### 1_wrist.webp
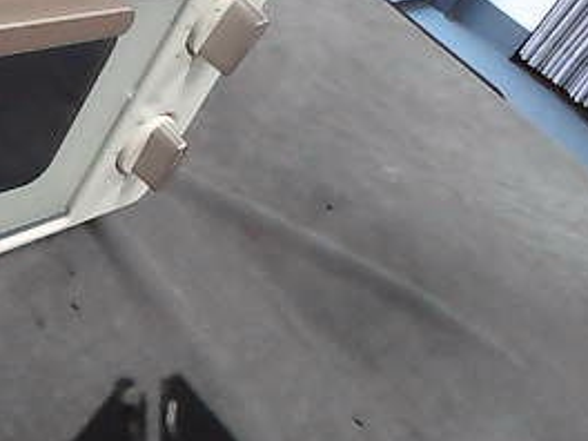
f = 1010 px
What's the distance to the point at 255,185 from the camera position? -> The depth is 67.6cm.
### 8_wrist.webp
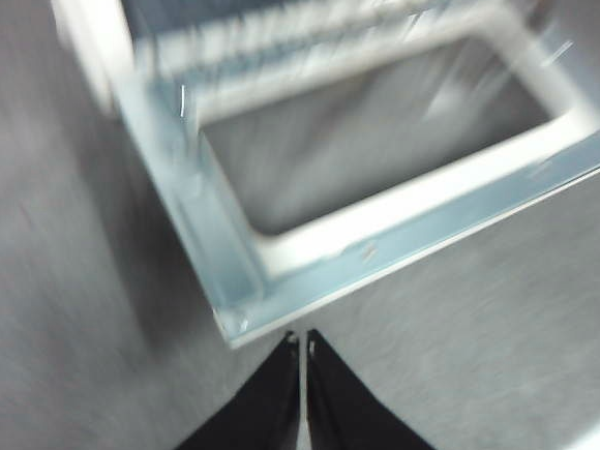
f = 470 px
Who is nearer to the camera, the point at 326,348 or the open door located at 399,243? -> The point at 326,348 is in front.
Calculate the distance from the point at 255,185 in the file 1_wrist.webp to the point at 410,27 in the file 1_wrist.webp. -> That's roughly 44.4cm.
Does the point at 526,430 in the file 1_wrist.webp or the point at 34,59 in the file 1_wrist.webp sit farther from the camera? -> The point at 526,430 in the file 1_wrist.webp is the more distant one.
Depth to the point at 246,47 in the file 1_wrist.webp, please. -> Estimated at 44.7cm.
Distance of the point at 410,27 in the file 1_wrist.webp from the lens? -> 105.7cm from the camera.
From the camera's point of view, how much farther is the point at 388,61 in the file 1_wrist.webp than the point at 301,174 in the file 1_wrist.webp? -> Just about 24.2cm.
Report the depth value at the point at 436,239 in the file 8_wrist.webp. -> Somewhere near 25.7cm.
